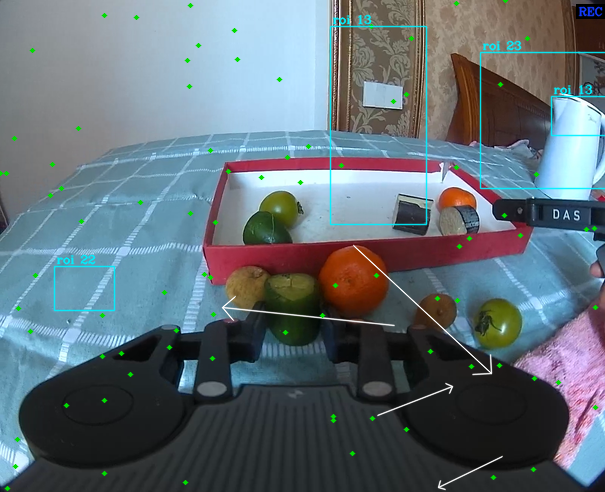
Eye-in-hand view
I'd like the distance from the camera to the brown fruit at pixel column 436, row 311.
~0.149 m
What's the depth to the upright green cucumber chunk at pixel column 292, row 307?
~0.139 m
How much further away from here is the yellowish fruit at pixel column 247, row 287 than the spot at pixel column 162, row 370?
~0.096 m
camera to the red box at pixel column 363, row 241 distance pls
~0.183 m
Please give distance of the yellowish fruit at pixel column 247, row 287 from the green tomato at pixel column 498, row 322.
~0.154 m
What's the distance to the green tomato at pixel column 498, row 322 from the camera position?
~0.130 m
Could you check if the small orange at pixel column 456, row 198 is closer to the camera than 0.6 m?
yes
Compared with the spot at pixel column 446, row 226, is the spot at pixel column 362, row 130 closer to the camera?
no
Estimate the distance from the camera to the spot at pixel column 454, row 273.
~0.208 m
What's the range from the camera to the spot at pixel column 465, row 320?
~0.163 m
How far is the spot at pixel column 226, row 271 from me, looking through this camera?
~0.185 m
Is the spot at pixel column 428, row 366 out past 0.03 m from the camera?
yes
